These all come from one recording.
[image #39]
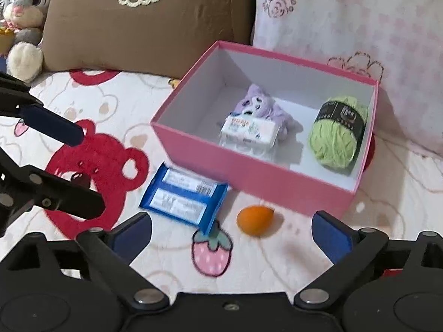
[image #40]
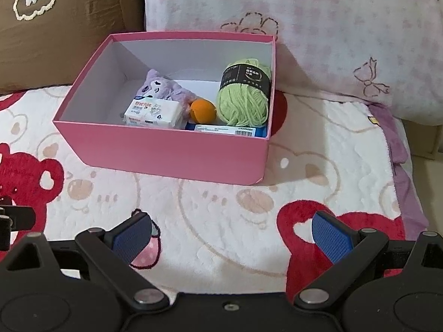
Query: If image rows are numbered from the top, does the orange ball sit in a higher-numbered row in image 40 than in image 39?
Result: no
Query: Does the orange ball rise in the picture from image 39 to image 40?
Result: yes
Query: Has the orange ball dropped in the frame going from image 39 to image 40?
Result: no
